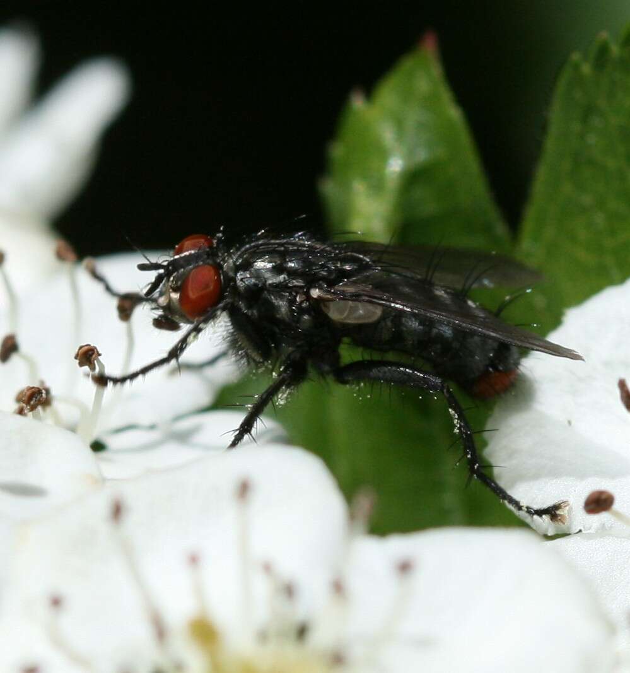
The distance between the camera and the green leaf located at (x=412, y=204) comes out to 5 cm.
